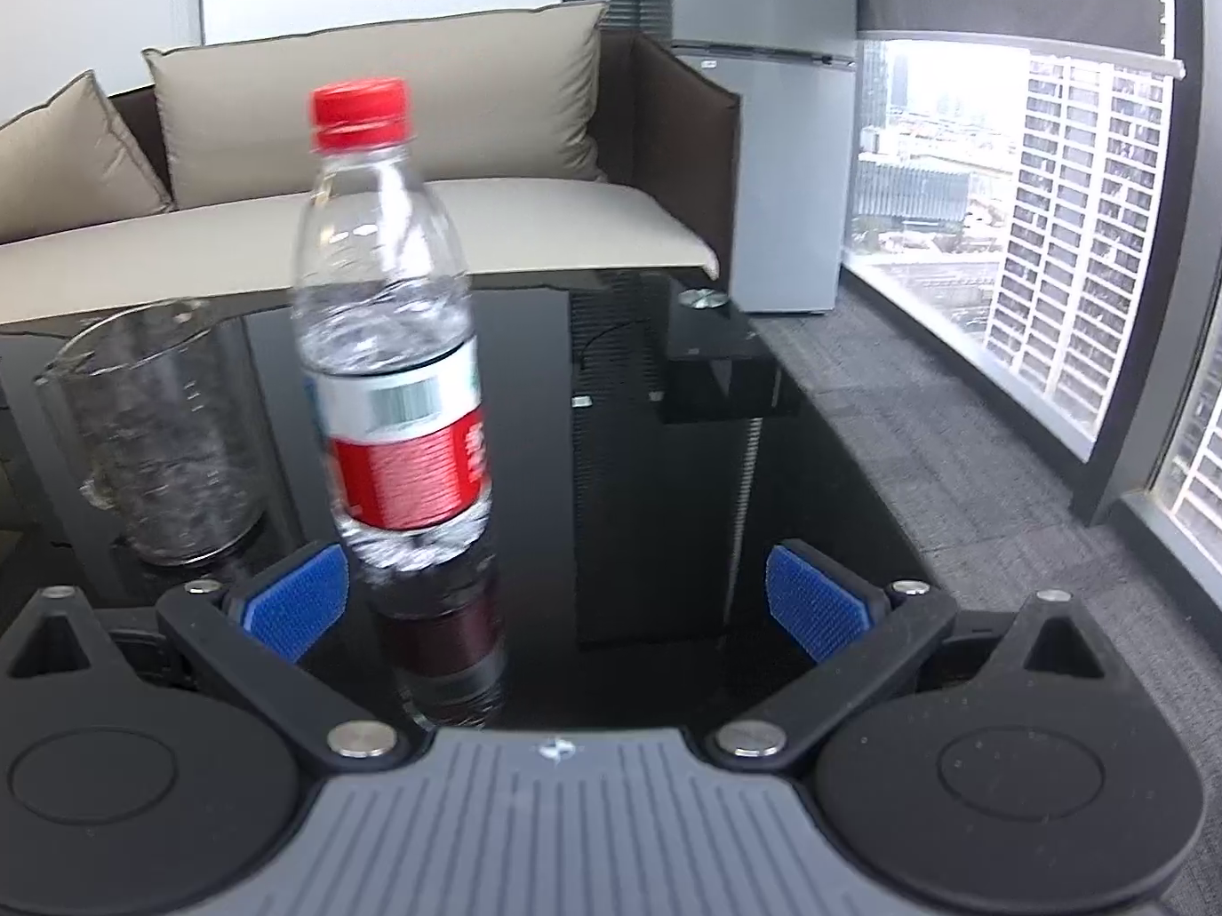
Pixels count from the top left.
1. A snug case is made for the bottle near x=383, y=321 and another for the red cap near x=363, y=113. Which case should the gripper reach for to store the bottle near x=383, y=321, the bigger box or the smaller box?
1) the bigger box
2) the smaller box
1
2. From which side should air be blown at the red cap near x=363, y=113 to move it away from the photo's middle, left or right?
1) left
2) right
2
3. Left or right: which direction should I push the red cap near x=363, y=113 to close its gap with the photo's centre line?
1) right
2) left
1
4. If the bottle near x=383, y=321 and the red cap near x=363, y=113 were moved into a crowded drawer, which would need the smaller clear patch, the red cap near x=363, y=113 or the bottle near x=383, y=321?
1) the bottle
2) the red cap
2
